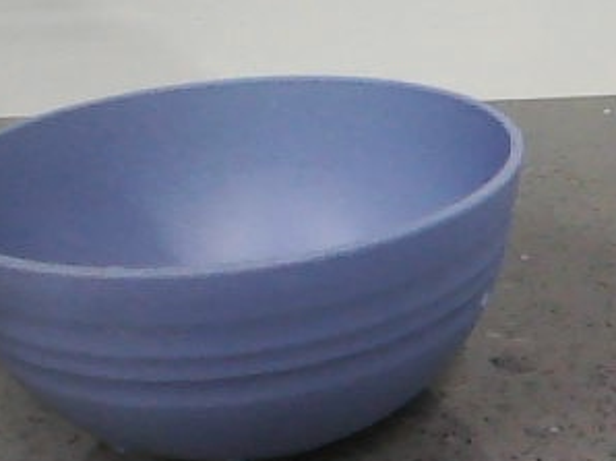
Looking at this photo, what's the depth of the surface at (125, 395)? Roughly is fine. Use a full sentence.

The estimated depth of the surface at (125, 395) from the camera is 0.22 m.

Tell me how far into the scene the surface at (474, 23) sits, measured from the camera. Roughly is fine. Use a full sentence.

The z-distance from the camera to the surface at (474, 23) is 0.56 m.

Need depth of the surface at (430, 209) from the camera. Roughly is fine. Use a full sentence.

Relative to the camera, the surface at (430, 209) sits at a depth of 0.30 m.

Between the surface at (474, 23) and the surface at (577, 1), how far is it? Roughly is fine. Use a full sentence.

The surface at (577, 1) and the surface at (474, 23) sit about 0.06 m from each other.

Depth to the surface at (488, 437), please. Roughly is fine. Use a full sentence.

The distance between the lens and the surface at (488, 437) is 0.26 m.

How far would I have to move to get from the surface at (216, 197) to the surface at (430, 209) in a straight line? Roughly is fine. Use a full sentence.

As the crow flies, the surface at (216, 197) to the surface at (430, 209) is 0.07 m.

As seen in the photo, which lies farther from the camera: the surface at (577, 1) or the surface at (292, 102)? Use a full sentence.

Comparing the surface at (292, 102) and the surface at (577, 1), the more distant object is the surface at (577, 1).

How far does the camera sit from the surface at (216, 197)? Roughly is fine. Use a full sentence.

The surface at (216, 197) appears at a camera distance of 0.33 m.

